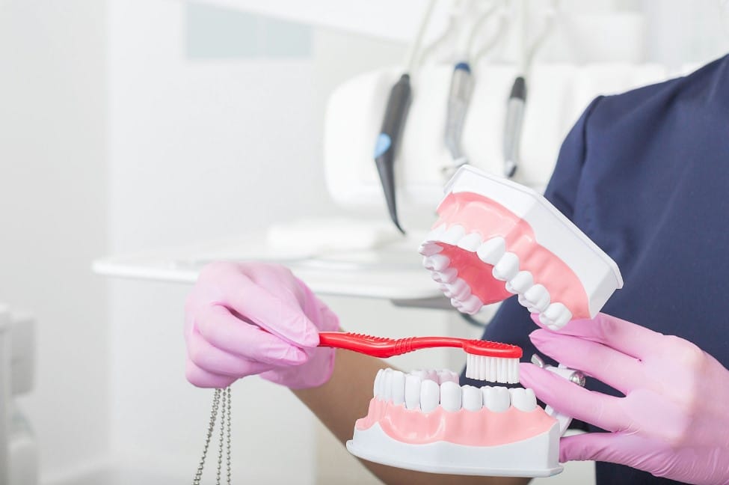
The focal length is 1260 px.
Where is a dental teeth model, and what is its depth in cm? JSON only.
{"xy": [456, 427], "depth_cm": 74.0}
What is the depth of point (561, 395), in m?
0.775
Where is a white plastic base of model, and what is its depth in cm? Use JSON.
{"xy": [462, 456], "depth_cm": 73.4}
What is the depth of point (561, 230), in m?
0.716
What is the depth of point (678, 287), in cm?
97.1
